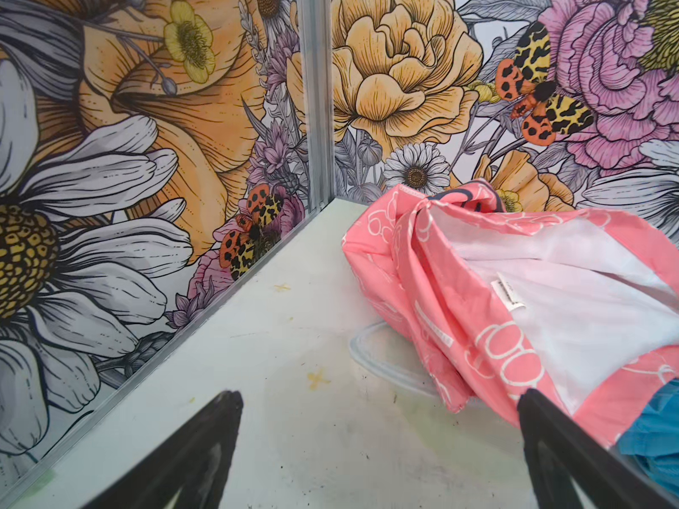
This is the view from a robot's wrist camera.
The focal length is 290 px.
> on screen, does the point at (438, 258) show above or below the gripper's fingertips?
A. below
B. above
B
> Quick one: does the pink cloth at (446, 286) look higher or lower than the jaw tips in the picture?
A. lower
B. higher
B
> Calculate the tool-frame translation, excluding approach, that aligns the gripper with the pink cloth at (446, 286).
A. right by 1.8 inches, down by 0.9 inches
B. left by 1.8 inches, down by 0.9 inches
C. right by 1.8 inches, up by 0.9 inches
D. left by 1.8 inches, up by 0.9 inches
A
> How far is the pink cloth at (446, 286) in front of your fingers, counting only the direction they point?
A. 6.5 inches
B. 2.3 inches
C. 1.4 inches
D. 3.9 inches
D
